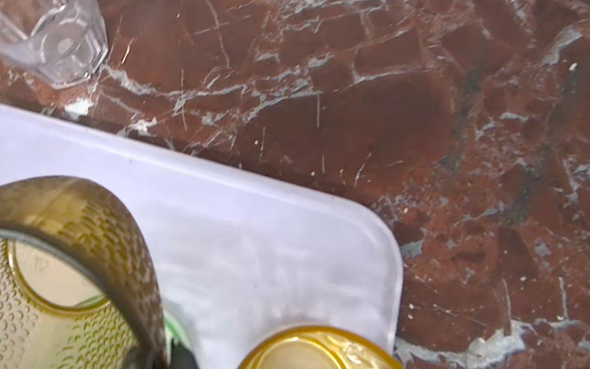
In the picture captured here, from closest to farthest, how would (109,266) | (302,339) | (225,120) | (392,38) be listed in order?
(109,266) < (302,339) < (225,120) < (392,38)

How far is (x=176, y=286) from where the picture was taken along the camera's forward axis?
291 millimetres

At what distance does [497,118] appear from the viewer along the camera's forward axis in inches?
13.16

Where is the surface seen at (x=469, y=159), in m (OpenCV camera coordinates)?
(0.101, -0.017, 0.328)

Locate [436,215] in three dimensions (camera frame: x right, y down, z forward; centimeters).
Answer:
(7.9, 1.5, 32.0)

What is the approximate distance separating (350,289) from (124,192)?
151 millimetres

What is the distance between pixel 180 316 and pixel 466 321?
0.537ft

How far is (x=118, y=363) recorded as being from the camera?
0.126 m

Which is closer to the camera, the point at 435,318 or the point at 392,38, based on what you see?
the point at 435,318

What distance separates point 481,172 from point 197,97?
182mm

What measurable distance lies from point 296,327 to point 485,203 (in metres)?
0.135

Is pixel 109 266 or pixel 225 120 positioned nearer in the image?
pixel 109 266

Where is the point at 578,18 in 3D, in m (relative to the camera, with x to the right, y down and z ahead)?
(0.176, -0.104, 0.352)

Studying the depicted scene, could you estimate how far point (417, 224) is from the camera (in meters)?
0.318

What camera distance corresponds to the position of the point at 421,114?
0.330m

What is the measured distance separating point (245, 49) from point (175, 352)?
261mm

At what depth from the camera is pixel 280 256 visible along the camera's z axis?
0.301 meters

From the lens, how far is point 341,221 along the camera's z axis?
1.007 ft

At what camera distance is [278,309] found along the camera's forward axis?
0.974 ft

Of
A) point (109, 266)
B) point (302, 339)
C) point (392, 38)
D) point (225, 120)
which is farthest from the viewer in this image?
point (392, 38)

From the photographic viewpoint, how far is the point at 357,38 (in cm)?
33.4

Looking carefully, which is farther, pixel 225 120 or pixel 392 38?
pixel 392 38

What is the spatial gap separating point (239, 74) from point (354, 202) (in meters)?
0.110
